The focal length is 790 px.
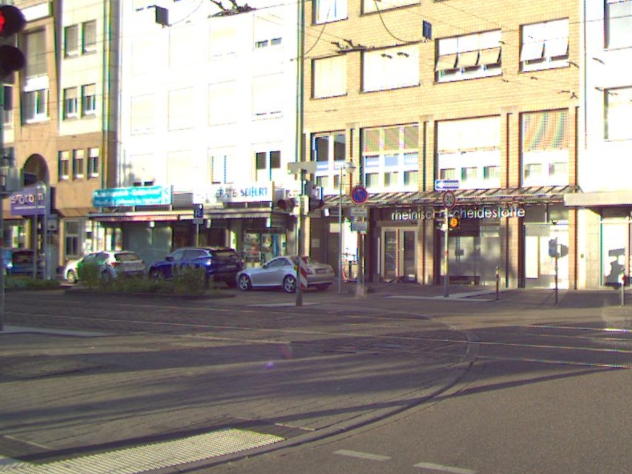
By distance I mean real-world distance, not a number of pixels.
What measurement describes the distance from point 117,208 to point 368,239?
47.5 feet

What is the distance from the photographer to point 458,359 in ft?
30.8

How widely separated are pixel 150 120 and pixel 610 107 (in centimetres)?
2451

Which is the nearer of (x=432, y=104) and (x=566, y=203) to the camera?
(x=566, y=203)

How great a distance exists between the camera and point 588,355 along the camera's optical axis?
30.8 ft

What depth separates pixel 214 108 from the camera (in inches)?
1539

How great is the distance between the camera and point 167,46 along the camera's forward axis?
41387 mm

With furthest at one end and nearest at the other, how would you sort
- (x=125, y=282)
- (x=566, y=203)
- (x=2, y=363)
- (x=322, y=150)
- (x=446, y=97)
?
1. (x=322, y=150)
2. (x=446, y=97)
3. (x=566, y=203)
4. (x=125, y=282)
5. (x=2, y=363)

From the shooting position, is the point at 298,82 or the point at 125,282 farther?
the point at 298,82

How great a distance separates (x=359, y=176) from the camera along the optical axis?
27.3m

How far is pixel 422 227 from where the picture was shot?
31004 millimetres

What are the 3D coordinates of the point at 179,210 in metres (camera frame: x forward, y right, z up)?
(41.75, -6.71, 1.28)

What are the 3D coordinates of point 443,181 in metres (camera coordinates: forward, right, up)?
(25.24, 4.11, 1.73)

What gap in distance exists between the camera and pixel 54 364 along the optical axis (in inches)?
366

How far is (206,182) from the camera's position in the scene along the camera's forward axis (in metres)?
37.1

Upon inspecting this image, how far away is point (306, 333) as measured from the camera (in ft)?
40.4

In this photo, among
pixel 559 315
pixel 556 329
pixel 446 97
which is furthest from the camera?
pixel 446 97

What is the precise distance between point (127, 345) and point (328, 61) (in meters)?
25.4

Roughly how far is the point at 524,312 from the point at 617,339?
4.40 metres

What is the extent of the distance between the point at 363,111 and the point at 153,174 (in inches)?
466

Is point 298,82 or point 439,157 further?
point 298,82

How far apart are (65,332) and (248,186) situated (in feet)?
75.2

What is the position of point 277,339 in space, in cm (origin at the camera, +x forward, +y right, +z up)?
(1125, -49, -137)
